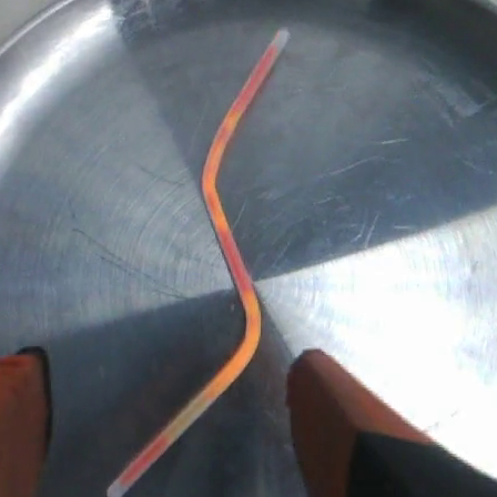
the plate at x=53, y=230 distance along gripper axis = 91 millimetres
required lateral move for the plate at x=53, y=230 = Left
